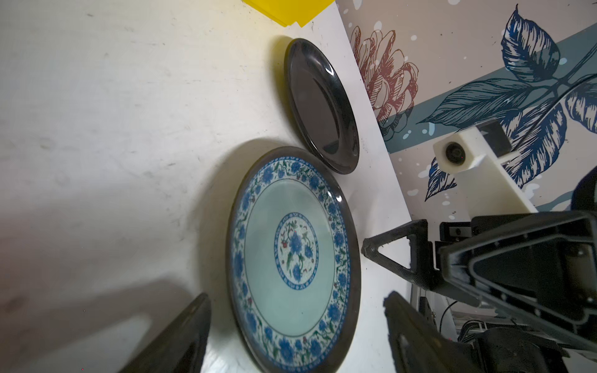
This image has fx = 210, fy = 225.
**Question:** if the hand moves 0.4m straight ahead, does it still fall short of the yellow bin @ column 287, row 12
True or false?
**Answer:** false

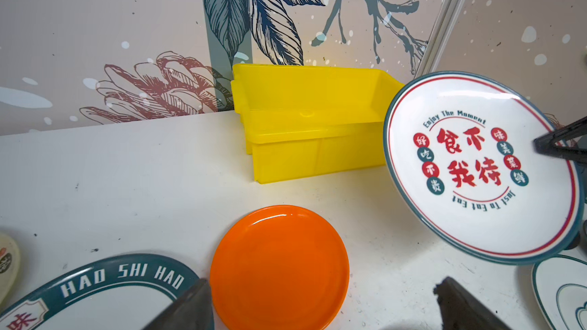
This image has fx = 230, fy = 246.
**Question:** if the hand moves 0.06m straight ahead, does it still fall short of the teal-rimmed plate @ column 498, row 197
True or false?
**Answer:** true

